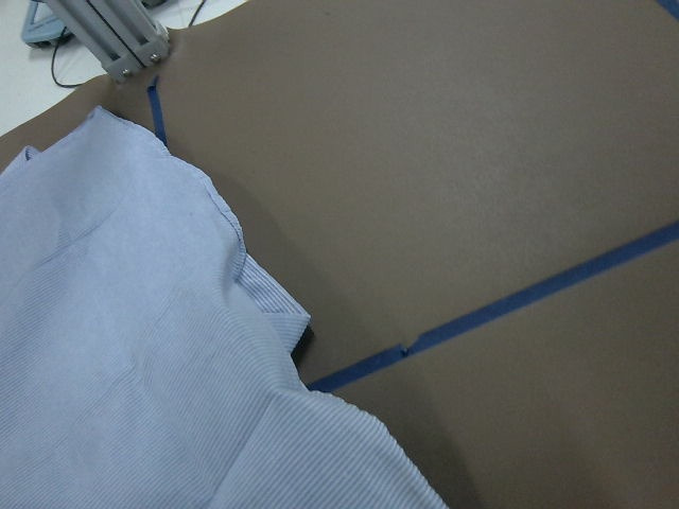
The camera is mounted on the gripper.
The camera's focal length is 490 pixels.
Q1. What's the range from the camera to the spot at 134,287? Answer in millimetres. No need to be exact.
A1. Roughly 377mm.

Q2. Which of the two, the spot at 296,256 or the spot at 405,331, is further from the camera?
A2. The spot at 296,256.

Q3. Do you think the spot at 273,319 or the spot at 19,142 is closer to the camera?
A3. The spot at 273,319.

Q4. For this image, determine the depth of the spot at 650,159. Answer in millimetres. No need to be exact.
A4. Roughly 300mm.

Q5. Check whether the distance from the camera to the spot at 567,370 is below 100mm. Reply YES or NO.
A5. NO.

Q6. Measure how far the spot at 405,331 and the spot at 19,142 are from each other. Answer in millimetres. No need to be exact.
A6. Roughly 469mm.

